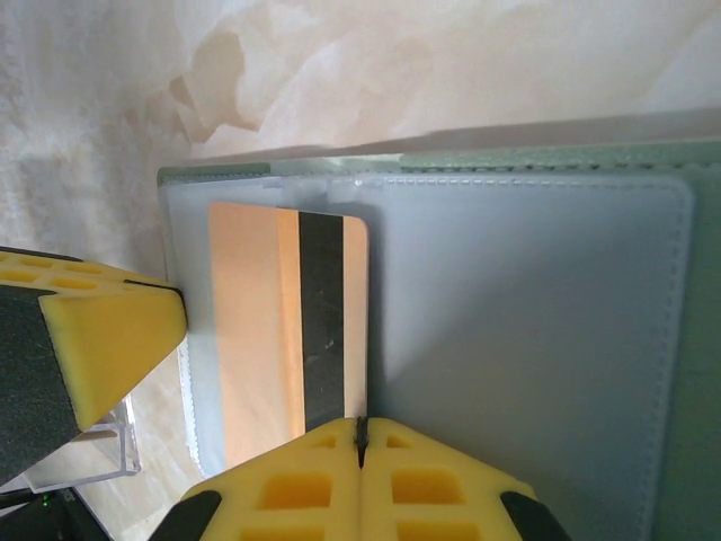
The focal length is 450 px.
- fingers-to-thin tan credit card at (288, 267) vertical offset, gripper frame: 0.03 metres up
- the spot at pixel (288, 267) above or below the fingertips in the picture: above
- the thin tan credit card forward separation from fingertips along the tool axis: 0.02 metres
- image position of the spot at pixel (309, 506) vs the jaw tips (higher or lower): lower
